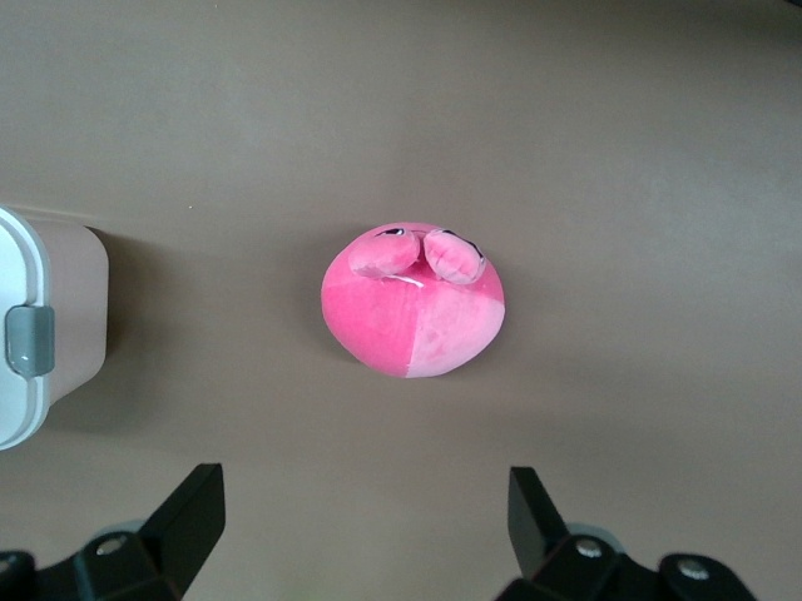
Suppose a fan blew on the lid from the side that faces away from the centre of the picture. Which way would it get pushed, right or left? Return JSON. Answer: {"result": "right"}
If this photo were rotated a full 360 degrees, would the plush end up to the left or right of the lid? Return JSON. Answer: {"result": "right"}
